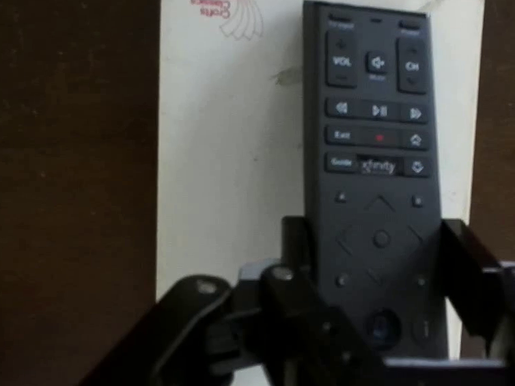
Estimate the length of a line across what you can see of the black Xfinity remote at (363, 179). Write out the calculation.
Actual size ~ 4.5 cm
Edges: (303, 183), (438, 176)
Apparent size = sqrt((438 - 303)**2 + (183 - 176)**2) = 135 px
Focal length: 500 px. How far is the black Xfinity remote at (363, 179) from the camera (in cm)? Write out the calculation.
Distance from the camera = focal length * actual size / apparent size = 500 * 4.5 / 135 = 16.7 cm
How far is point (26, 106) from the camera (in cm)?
18.8
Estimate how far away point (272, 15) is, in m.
0.189
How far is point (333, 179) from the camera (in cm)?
15.8
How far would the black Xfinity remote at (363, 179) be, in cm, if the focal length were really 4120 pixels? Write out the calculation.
Distance from the camera = focal length * actual size / apparent size = 4120 * 4.5 / 135 = 137.3 cm
